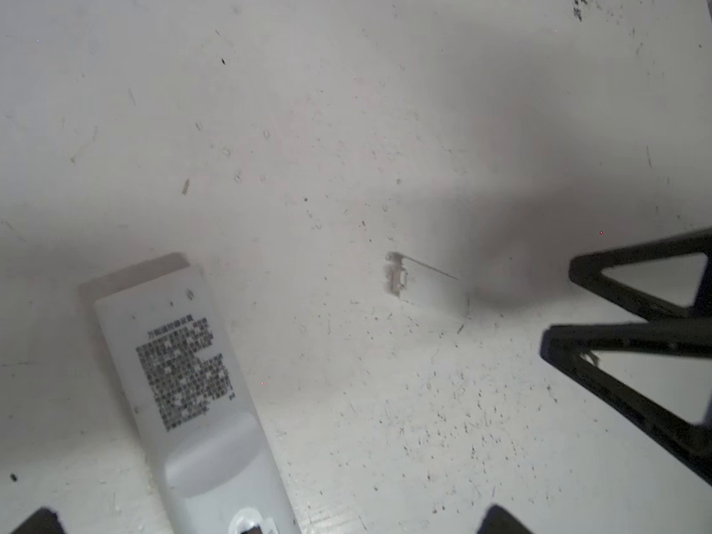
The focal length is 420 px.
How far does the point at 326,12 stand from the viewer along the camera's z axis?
0.28m

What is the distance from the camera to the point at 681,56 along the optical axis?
0.57m

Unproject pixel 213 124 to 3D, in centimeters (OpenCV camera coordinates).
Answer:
(-7.6, -7.0, 21.5)

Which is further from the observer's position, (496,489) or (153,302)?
(496,489)

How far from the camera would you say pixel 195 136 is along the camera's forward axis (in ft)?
0.68

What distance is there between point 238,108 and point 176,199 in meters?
0.06

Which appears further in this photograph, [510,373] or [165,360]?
[510,373]

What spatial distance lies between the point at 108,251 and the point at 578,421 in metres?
0.33

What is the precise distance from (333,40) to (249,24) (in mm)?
57

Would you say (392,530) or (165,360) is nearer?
(165,360)

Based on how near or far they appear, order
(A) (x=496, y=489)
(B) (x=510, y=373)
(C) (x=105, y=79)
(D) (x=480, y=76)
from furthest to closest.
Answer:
1. (D) (x=480, y=76)
2. (B) (x=510, y=373)
3. (A) (x=496, y=489)
4. (C) (x=105, y=79)

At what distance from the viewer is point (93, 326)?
163mm

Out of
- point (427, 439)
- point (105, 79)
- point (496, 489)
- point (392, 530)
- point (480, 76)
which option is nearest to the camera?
point (105, 79)

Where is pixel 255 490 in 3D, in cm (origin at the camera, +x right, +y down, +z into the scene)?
(-4.3, 8.9, 17.3)

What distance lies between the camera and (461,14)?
0.35 metres

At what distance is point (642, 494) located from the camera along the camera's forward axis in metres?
0.36

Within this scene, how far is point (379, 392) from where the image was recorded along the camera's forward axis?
0.24 meters

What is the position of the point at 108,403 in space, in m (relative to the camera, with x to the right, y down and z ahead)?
(-0.105, 0.054, 0.161)

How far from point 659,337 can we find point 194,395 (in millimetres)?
186

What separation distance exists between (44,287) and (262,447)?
113 mm

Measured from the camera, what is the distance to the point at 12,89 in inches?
6.33

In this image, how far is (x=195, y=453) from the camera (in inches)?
6.35

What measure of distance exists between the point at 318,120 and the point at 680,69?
489 millimetres
